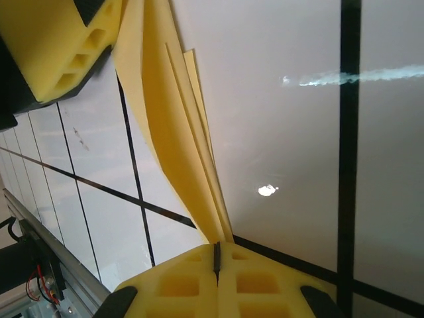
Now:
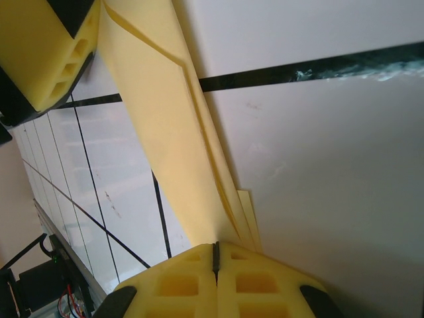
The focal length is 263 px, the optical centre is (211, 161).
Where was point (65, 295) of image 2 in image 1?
[35, 278]
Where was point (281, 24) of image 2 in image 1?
out of view
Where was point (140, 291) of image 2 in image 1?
on the gripper
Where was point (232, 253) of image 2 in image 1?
on the gripper
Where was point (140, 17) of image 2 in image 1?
out of view
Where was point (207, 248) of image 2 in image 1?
on the gripper
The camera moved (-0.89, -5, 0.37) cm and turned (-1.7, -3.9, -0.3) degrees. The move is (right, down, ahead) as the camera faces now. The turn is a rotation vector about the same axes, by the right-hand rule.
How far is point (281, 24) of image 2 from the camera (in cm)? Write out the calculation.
Match in image 1: out of view, so can't triangulate
Depth by eye ≈ 5.6 cm
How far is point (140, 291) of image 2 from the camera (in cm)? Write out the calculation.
Match in image 1: it moves with the camera, so can't triangulate
Depth by eye ≈ 6.1 cm
